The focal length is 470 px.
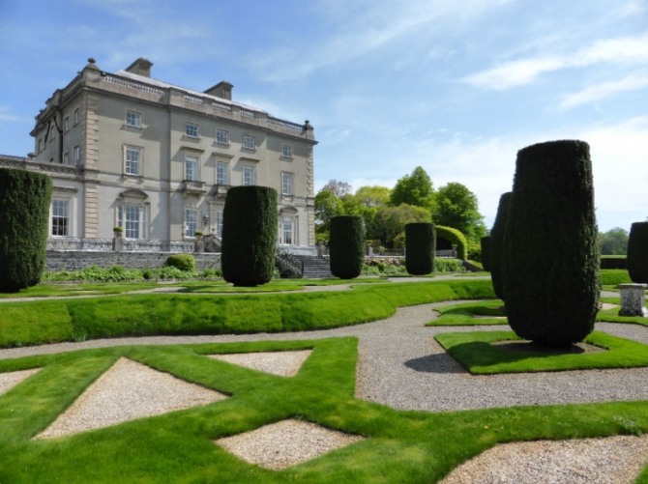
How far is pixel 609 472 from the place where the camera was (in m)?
3.76

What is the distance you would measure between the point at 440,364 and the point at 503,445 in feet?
11.2

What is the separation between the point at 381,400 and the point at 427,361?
2.42 m

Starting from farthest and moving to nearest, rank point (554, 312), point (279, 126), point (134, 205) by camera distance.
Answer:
point (279, 126) > point (134, 205) > point (554, 312)

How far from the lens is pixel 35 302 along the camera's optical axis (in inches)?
413

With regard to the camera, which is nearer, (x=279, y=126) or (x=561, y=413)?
(x=561, y=413)

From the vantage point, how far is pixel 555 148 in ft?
27.5

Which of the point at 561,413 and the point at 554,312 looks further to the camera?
the point at 554,312

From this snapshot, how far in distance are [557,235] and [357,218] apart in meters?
15.9

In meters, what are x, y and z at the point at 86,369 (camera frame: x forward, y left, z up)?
(7.16, 3.62, -1.95)

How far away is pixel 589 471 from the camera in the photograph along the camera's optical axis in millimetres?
3783

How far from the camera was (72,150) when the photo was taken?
32094 mm

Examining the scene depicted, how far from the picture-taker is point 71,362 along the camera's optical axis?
7.74m

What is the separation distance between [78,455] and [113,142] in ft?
102

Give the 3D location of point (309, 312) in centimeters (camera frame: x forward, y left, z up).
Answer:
(1247, 37, -187)

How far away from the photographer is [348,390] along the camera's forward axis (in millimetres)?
6047

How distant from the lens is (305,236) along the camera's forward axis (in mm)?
41719

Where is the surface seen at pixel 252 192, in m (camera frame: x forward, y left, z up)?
(16.84, 2.55, 1.77)

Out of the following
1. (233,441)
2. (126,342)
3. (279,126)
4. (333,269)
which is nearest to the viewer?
(233,441)

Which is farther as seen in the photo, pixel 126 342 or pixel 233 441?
pixel 126 342

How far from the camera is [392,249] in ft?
155

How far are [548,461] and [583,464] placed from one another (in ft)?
0.87

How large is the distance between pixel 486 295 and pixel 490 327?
9.01 metres
